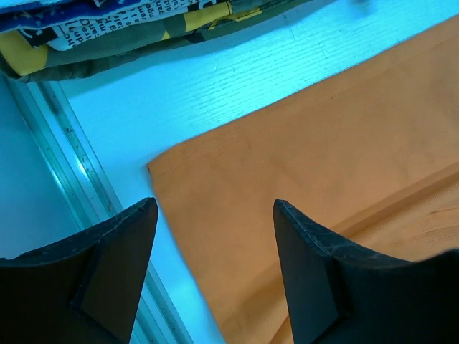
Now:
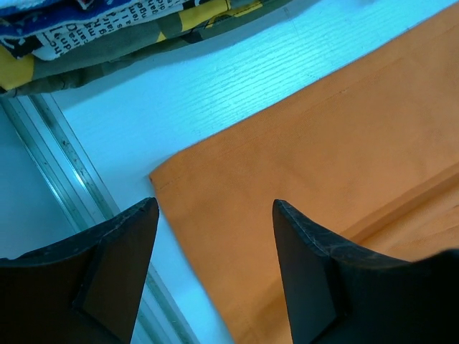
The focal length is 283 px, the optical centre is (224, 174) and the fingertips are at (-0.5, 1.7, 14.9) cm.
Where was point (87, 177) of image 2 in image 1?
[87, 163]
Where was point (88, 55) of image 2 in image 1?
[97, 48]
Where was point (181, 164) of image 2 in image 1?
[178, 156]
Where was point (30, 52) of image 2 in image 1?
[46, 42]
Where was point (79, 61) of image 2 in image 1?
[88, 53]
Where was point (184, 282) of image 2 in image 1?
[174, 269]
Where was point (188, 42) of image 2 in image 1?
[191, 42]
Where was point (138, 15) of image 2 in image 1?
[145, 14]
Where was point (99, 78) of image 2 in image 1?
[105, 70]
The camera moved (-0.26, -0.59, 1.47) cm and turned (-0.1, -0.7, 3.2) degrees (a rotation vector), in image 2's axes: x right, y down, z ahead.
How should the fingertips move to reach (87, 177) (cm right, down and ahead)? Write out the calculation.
Same point in image 1: (87, 163)
Lens distortion: small
Corrected for the turn = (87, 163) rotated by (0.1, 0.7, -3.2) degrees = (91, 170)
Parallax in y = 170 - 177 = -7 px, too small to triangulate
Estimated depth ≈ 25.2 cm
Right of the camera = (x - centre x) × depth / focal length = (87 - 224) × 25.2 / 283 = -12.2 cm
Down from the camera = (y - centre y) × depth / focal length = (177 - 174) × 25.2 / 283 = 0.3 cm
From the fingertips = (right, down, depth) - fingertips = (-12.2, 0.3, 25.2) - (-0.5, 1.7, 14.9) = (-11.7, -1.4, 10.3) cm
Is that point where the fingertips would close? no
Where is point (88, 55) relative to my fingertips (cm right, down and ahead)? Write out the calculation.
Same point in image 1: (97, 48)
Lens distortion: small
Corrected for the turn = (97, 48) rotated by (0.1, 0.7, -3.2) degrees = (94, 55)
Parallax in x = 94 - 88 = 6 px, too small to triangulate
Estimated depth ≈ 16.7 cm
Right of the camera = (x - centre x) × depth / focal length = (88 - 224) × 16.7 / 283 = -8.0 cm
Down from the camera = (y - centre y) × depth / focal length = (55 - 174) × 16.7 / 283 = -7.0 cm
From the fingertips = (right, down, depth) - fingertips = (-8.0, -7.0, 16.7) - (-0.5, 1.7, 14.9) = (-7.5, -8.7, 1.8) cm
Is that point where the fingertips would close? no
